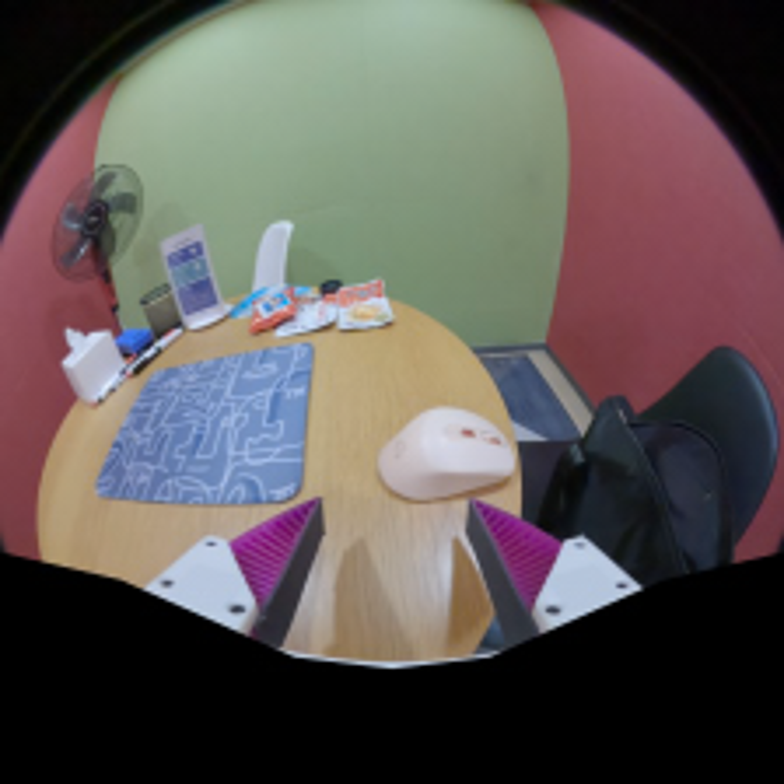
the mouse at [442, 453] real width = 6.7 cm
depth to the mouse at [442, 453] = 22.5 cm
the mouse at [442, 453] longest dimension = 10.6 cm
